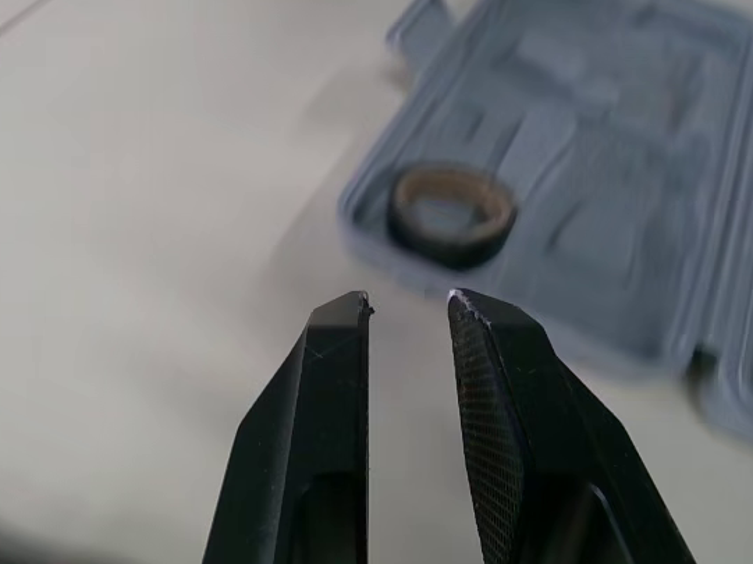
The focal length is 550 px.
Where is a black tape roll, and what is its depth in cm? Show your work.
Location: (464, 249)
Opposite edges: (391, 190), (506, 236)
Apparent size = √((506 - 391)² + (236 - 190)²) = 124 px
Actual size ≈ 4.2 cm
Distance = focal length × actual size / apparent size = 550 × 4.2 / 124 = 18.6 cm
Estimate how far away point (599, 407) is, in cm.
6.5
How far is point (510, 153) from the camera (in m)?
0.211
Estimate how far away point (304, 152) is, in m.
0.220
